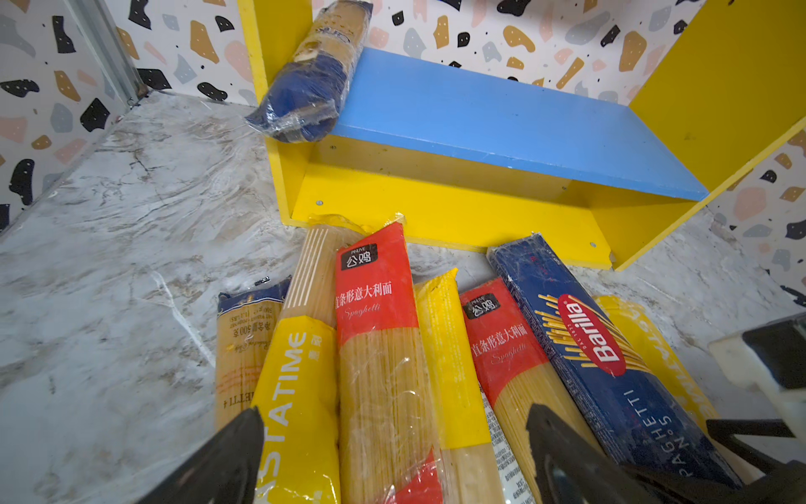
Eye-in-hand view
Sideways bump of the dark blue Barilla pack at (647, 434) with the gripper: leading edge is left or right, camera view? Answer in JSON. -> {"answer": "right"}
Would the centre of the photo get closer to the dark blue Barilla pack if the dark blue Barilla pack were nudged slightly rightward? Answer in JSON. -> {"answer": "no"}
